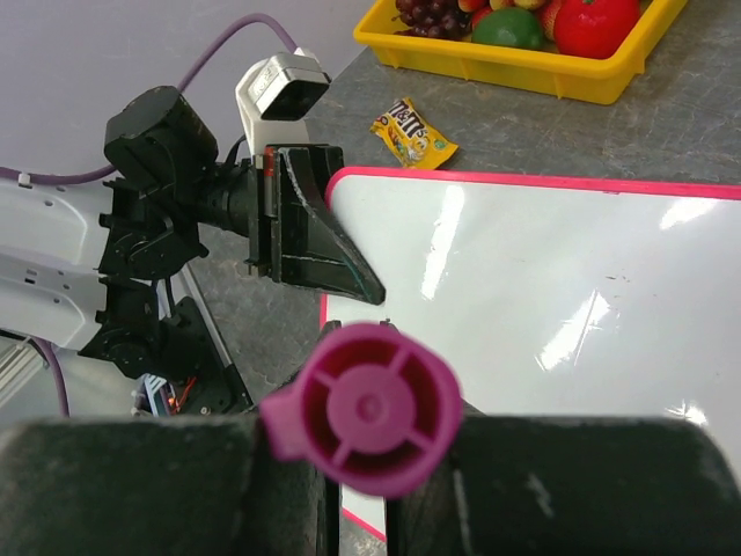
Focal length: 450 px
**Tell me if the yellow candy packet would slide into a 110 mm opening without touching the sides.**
yes

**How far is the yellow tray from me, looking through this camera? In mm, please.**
416 mm

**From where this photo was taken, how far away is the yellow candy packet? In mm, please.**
518 mm

